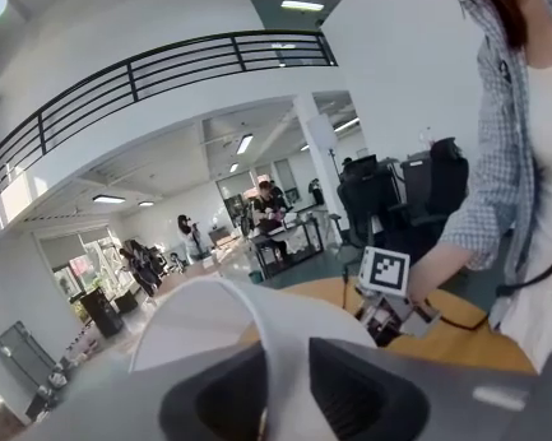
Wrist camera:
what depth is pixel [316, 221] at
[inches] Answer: 108.0
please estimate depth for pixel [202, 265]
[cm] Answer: 276.6
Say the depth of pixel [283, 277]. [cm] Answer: 249.7
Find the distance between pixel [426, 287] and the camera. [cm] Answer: 24.5
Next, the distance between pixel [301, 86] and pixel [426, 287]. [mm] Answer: 2981
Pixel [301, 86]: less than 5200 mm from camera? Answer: yes
